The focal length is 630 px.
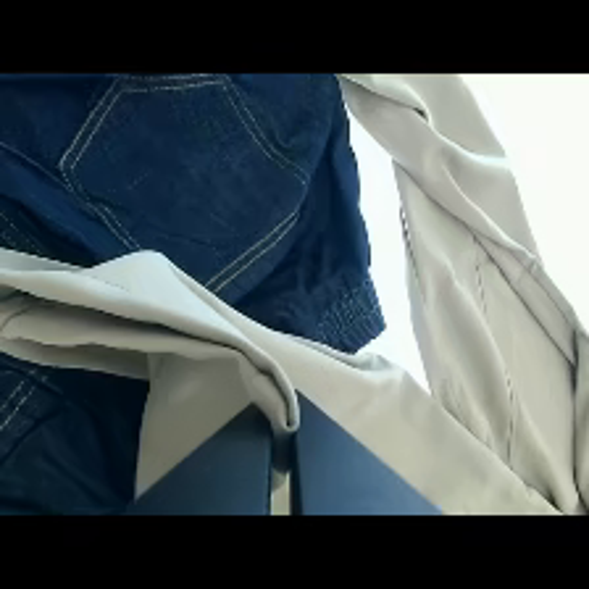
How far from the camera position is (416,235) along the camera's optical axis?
1.552 feet

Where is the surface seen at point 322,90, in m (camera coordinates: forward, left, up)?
(0.425, -0.032, 0.144)

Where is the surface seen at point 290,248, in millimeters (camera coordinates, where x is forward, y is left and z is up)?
(400, -10, 36)

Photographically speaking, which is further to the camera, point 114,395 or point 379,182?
point 379,182

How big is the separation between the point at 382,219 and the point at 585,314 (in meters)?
0.25

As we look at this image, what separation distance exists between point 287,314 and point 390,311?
9.8 cm

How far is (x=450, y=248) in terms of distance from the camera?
49.1 cm

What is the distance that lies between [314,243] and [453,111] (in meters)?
0.19

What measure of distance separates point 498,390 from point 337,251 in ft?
0.62

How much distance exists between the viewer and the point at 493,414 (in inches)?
19.61

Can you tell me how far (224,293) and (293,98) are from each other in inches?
5.56

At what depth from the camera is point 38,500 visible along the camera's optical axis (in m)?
0.32

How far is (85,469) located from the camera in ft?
1.06

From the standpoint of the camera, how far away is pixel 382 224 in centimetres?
45.6

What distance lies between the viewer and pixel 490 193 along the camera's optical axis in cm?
51.8

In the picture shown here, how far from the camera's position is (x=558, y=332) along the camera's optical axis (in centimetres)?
55.2

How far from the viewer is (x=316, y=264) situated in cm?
40.9

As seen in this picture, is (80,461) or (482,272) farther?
(482,272)

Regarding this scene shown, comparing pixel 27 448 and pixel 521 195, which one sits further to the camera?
pixel 521 195

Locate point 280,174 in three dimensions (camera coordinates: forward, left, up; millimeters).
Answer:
(402, -3, 83)

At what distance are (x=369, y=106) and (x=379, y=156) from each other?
0.04 m
